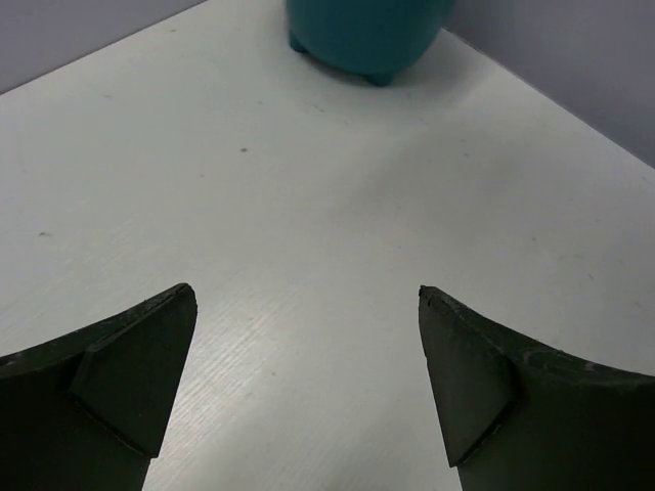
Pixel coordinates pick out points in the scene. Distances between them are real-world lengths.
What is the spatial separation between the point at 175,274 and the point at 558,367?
33.9 centimetres

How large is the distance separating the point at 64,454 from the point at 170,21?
1.839 feet

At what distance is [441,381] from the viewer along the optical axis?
0.12 m

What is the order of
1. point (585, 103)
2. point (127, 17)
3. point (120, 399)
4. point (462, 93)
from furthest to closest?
1. point (585, 103)
2. point (462, 93)
3. point (127, 17)
4. point (120, 399)

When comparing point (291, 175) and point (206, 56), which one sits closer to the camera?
point (291, 175)

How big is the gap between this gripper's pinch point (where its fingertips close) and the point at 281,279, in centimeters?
23.1

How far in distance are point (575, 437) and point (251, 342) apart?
0.31m

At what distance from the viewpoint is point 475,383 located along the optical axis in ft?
0.30

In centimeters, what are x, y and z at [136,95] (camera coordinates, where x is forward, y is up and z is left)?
(44.5, 17.2, 20.5)

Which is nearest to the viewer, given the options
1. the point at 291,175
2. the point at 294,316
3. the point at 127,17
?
the point at 294,316

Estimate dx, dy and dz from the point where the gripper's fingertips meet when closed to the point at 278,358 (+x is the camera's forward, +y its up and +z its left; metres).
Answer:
(0.196, -0.077, 0.030)

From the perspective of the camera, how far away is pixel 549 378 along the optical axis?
0.207 feet

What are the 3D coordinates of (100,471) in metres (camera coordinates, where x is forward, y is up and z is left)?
(0.088, -0.049, 0.049)

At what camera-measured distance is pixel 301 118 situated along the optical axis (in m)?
0.47

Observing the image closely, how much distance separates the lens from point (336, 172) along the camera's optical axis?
44.5 cm

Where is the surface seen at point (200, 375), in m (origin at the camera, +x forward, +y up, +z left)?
(0.328, -0.104, 0.098)

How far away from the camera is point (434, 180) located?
0.46 metres

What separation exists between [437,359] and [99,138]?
0.42 m

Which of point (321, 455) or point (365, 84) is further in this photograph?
point (365, 84)

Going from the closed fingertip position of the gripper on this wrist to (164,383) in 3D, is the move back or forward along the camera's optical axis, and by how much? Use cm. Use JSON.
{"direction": "back", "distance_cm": 2.8}

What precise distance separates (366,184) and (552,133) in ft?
0.95

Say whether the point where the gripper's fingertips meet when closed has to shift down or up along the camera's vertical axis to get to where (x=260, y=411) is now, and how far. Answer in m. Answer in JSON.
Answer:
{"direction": "down", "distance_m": 0.115}

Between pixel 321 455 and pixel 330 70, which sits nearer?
pixel 321 455

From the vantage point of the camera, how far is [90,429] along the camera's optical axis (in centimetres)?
8.4

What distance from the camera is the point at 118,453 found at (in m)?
0.10

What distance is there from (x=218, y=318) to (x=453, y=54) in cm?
49.7

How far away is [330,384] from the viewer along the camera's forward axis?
1.126 ft
